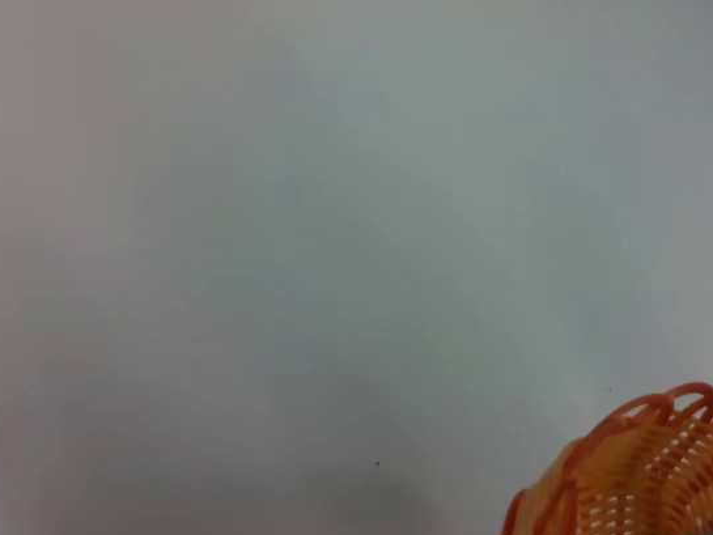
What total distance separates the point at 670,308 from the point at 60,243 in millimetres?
277

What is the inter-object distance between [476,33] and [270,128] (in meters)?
0.113

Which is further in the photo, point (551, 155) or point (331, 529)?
point (551, 155)

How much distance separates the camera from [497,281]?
1.186 ft

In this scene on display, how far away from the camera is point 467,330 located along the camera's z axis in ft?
1.158

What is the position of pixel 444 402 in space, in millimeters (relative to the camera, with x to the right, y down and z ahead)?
(38, 58, 344)

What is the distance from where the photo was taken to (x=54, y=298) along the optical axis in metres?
0.303

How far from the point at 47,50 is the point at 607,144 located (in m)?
0.255

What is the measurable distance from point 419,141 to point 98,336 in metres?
0.161

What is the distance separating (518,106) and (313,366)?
158 millimetres

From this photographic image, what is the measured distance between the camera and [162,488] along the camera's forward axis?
0.997 ft

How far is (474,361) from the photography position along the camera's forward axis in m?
0.352

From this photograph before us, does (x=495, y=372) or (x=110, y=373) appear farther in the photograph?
(x=495, y=372)

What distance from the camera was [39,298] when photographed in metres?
0.302

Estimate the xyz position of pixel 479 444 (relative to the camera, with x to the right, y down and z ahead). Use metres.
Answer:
(0.053, 0.077, 0.346)

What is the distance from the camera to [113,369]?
0.306 metres

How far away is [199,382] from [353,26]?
0.171 meters

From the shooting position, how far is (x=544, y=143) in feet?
1.250

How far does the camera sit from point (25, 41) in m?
0.316

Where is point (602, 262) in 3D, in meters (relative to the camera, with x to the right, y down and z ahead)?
(0.116, -0.002, 0.380)
